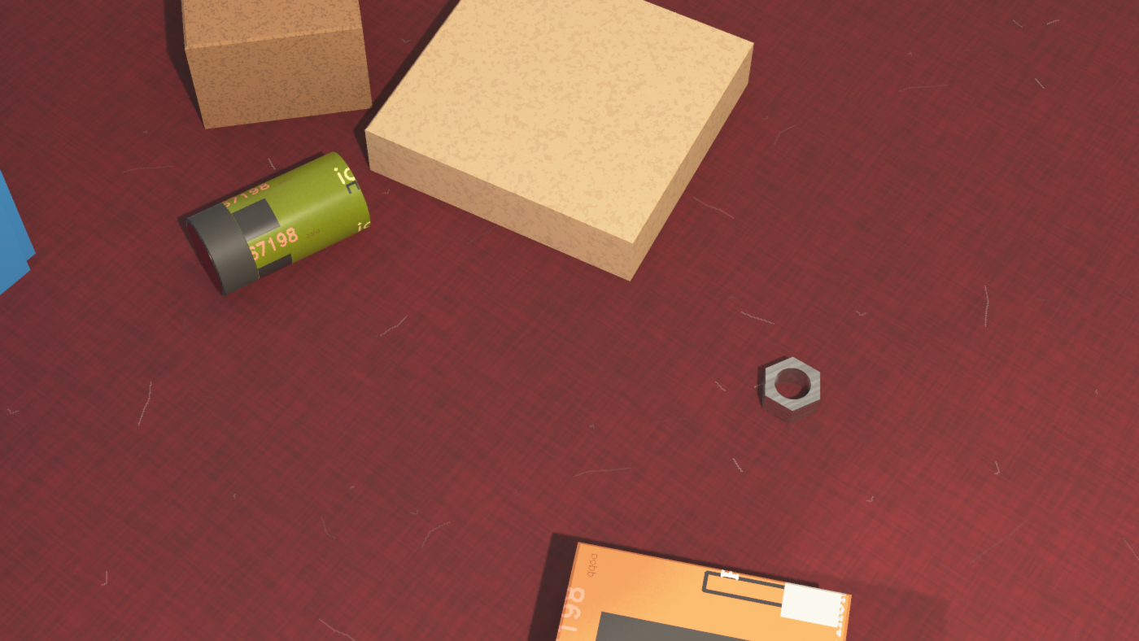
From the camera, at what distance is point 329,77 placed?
0.570 meters

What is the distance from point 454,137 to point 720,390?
0.114 metres

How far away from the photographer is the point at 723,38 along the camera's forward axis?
22.71 inches

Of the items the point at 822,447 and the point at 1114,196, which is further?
the point at 1114,196

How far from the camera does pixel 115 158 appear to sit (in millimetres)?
575

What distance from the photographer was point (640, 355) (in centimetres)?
53.8

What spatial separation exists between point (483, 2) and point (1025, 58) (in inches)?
7.25

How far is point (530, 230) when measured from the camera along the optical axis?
0.556m

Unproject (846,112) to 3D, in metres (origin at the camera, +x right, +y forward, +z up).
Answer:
(0.092, 0.589, 0.069)

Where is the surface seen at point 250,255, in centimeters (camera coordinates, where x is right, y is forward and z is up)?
(-9.5, 53.1, 2.0)

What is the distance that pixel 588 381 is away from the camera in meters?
0.533

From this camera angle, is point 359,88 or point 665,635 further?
point 359,88

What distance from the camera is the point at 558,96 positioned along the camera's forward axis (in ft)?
1.847

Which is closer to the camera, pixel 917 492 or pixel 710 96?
pixel 917 492

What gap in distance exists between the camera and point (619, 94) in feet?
1.849

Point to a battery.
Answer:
(278, 223)

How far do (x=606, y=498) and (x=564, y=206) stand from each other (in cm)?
9.1

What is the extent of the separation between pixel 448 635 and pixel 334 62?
18.9 centimetres

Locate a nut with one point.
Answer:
(795,376)
